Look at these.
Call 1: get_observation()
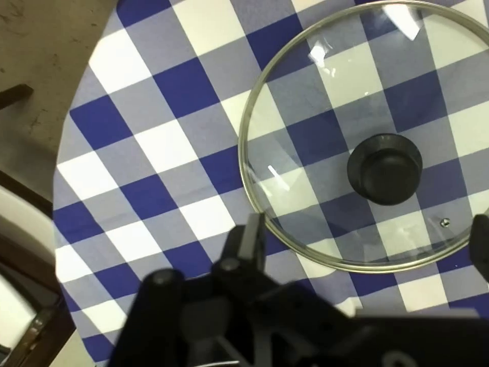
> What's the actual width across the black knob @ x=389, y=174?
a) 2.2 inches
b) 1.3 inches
a) 2.2 inches
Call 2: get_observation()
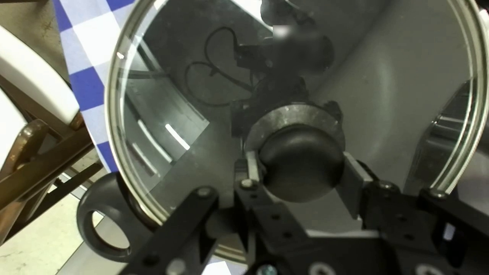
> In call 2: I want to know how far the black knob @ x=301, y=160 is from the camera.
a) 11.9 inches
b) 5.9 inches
b) 5.9 inches
